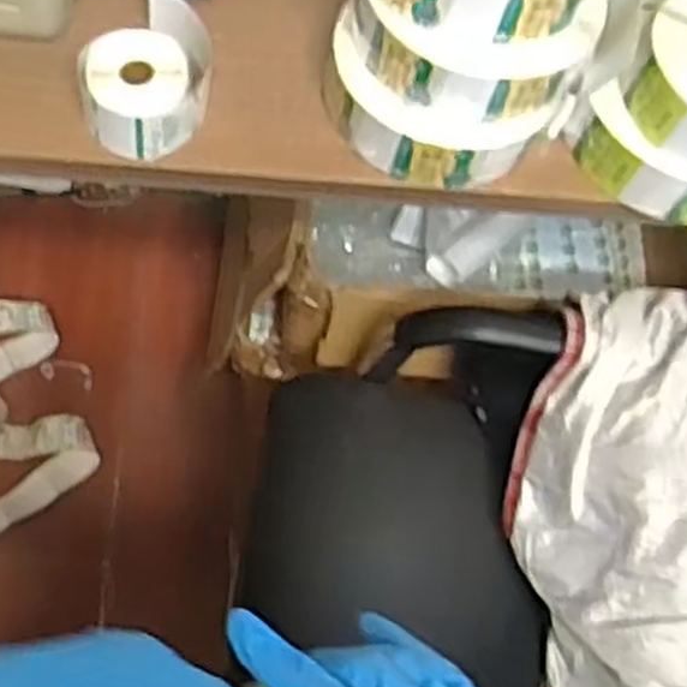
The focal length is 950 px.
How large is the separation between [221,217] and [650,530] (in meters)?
0.935

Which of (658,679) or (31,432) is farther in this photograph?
(31,432)

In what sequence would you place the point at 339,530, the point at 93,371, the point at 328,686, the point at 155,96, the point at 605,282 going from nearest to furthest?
1. the point at 328,686
2. the point at 155,96
3. the point at 339,530
4. the point at 605,282
5. the point at 93,371

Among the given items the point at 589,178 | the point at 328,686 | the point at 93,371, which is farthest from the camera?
the point at 93,371

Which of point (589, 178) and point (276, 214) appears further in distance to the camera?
point (276, 214)

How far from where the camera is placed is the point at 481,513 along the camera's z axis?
3.553ft

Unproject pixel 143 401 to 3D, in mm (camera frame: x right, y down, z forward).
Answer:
(-327, 95, 1537)

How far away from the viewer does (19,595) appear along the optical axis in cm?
136.7

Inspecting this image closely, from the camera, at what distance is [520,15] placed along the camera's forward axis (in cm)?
74.2

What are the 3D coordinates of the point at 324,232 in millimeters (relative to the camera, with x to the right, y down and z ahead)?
(-24, -138, 1170)

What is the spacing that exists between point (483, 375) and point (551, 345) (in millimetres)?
123

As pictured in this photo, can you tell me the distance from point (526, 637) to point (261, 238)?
21.93 inches

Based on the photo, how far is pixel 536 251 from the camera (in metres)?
1.288

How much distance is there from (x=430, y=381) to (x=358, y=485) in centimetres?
22.5

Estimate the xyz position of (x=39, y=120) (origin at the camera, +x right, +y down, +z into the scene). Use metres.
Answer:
(-0.291, -0.213, 0.866)

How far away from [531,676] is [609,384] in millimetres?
314

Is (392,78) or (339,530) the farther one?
(339,530)

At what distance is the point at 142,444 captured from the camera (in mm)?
1493

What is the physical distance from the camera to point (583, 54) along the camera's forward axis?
2.601ft

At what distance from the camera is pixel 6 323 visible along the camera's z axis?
1.414m

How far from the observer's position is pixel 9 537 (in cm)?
140.0

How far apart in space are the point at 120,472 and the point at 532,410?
714mm

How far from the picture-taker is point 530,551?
1018 millimetres
